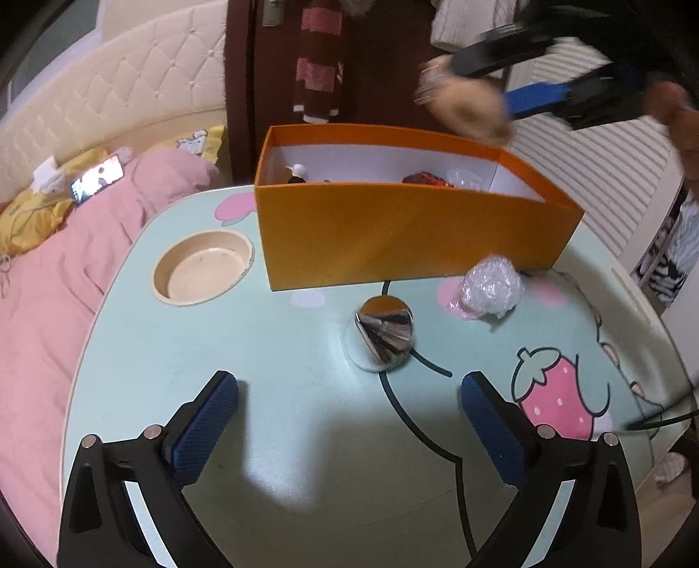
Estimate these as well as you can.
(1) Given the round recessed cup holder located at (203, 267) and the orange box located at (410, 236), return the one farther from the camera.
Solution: The round recessed cup holder is deeper.
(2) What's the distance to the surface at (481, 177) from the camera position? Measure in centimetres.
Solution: Looks like 24.8 centimeters.
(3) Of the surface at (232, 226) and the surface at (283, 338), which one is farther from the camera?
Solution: The farther one is the surface at (232, 226).
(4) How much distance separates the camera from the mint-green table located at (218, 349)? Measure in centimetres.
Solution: The mint-green table located at (218, 349) sits about 12.2 centimeters away.
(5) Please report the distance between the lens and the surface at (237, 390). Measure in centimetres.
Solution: Roughly 10.6 centimeters.
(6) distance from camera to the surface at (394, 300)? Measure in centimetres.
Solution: The camera is 12.5 centimeters from the surface at (394, 300).
